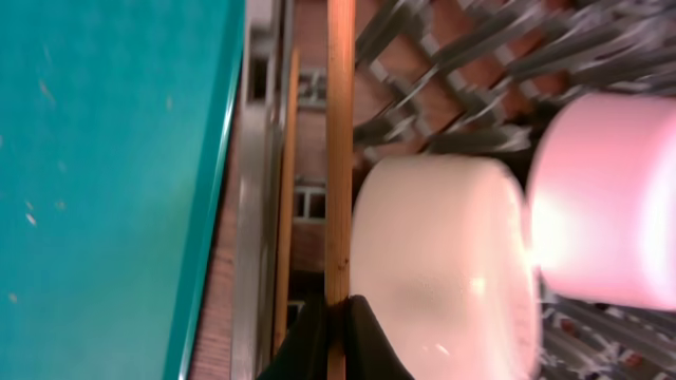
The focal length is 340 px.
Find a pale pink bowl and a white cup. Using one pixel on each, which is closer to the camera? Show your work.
Pale pink bowl: at (602, 201), depth ≈ 14.5 cm
White cup: at (433, 263), depth ≈ 11.7 cm
Compare the depths: 11.7 < 14.5
Closer: white cup
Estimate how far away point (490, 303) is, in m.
0.117
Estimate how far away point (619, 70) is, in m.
0.222
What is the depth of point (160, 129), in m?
0.206
